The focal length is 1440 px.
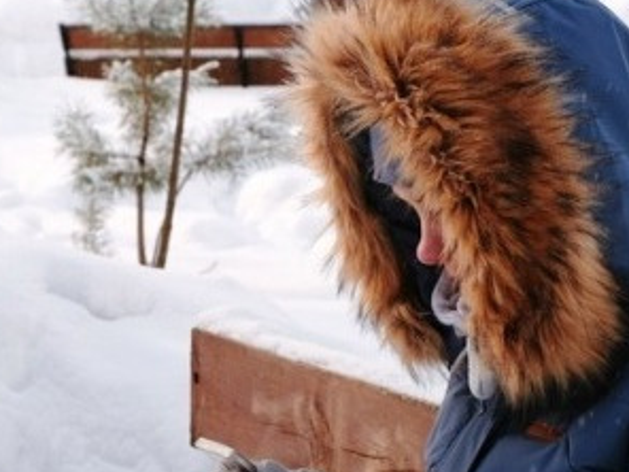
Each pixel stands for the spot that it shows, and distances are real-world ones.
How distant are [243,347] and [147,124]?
3.91 metres

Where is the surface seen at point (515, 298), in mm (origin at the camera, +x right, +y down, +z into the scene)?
(219, 69, 1585)

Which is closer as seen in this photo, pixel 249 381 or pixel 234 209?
pixel 249 381

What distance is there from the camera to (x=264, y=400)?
2.62m

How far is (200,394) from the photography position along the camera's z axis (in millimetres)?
2791

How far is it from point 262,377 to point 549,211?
1.15m

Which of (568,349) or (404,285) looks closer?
(568,349)

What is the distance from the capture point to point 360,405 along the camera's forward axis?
2384mm

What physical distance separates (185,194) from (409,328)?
762cm

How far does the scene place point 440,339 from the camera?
2.08 meters

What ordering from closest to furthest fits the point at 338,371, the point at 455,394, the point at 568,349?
the point at 568,349 < the point at 455,394 < the point at 338,371

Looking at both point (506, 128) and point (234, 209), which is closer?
point (506, 128)

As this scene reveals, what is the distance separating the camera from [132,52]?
6.77 m

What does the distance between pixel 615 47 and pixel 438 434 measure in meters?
0.55

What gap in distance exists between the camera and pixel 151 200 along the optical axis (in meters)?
9.35

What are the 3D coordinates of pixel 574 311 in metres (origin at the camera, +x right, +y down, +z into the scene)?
(0.27, 0.08, 1.53)

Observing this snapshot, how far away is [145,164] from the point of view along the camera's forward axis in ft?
21.3

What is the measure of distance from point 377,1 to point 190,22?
14.6ft

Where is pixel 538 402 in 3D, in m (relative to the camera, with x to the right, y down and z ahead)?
(0.25, 0.19, 1.61)

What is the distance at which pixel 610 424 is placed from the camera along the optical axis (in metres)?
1.52

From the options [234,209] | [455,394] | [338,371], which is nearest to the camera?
[455,394]

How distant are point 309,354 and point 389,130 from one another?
0.92 meters

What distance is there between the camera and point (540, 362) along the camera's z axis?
5.13 feet
